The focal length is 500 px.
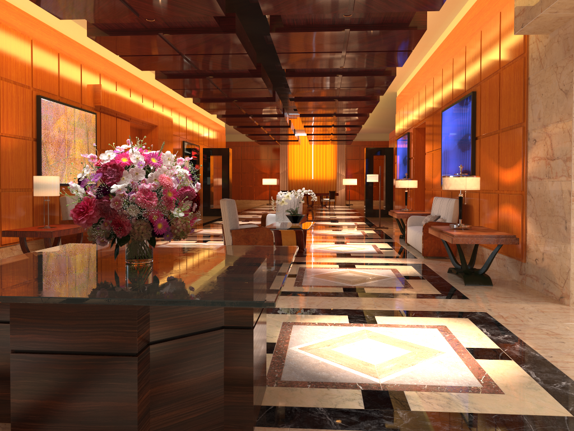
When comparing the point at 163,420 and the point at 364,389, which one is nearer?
the point at 163,420

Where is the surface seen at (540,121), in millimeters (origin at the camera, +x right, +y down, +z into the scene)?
(2758, -805, 5400)

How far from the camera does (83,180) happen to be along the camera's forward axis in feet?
8.09

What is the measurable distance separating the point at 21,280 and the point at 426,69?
35.2 ft

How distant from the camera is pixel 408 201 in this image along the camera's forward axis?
1358 cm

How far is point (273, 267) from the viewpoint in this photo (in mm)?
2466

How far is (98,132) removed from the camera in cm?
1015

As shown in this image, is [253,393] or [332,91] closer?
[253,393]

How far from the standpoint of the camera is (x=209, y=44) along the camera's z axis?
24.7 ft

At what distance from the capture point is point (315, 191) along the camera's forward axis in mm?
29451

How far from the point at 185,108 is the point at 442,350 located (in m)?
14.4

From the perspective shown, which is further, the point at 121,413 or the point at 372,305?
the point at 372,305

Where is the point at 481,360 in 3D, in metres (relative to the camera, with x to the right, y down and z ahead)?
(1.29, 1.09, 3.28)

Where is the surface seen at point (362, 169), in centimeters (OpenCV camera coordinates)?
(447, -155, 2924)

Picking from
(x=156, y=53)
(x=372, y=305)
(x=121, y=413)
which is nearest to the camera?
(x=121, y=413)

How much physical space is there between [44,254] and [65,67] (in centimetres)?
700

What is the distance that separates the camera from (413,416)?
249cm

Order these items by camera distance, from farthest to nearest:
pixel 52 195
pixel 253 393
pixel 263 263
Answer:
1. pixel 52 195
2. pixel 263 263
3. pixel 253 393

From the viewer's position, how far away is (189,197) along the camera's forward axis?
2545 mm

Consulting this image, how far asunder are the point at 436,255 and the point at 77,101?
22.9ft

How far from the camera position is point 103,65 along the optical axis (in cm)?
1043

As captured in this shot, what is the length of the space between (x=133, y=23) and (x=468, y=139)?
17.3 feet

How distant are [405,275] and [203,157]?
12920 mm
